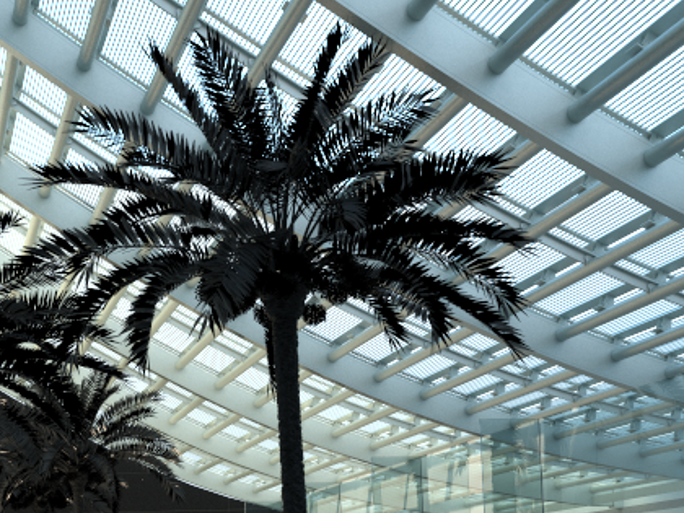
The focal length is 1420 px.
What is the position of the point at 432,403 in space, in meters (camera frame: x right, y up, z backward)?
(1.70, -2.72, -27.11)

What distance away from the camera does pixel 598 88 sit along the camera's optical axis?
14.6 meters

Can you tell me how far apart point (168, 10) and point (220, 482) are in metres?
28.1

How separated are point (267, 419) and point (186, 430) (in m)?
6.15

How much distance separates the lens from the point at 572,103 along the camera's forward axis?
603 inches

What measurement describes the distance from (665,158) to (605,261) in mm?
3103

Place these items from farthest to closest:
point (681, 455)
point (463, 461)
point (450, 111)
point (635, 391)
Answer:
point (450, 111)
point (463, 461)
point (635, 391)
point (681, 455)

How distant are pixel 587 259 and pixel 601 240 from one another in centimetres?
31

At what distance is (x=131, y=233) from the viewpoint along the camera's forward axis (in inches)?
559

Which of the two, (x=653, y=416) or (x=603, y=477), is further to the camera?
(x=603, y=477)

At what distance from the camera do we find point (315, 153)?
48.7ft

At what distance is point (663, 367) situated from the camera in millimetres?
21842

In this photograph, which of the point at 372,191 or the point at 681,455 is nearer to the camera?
the point at 681,455

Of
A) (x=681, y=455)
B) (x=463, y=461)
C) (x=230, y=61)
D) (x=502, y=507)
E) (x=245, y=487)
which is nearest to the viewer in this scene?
(x=681, y=455)

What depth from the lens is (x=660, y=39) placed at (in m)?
13.5

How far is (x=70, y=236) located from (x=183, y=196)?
1.12 metres

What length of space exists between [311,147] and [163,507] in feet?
101

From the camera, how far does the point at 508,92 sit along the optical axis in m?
15.1

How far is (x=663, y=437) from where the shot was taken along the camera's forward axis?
9.38 meters

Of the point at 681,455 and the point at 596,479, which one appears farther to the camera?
the point at 596,479

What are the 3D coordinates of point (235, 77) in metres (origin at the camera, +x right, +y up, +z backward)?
(-0.96, 1.58, -13.93)

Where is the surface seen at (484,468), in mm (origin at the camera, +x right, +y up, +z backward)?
(1111, -1624, -11085)

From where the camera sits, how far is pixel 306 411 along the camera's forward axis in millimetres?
31392
